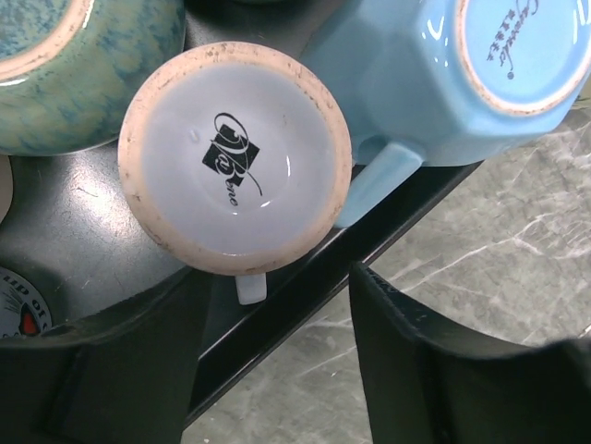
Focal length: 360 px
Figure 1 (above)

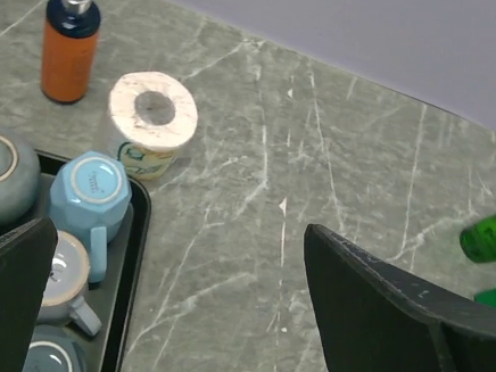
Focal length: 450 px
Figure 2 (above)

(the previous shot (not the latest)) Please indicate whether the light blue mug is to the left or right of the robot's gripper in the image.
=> right
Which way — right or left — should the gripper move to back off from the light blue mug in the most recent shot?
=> right
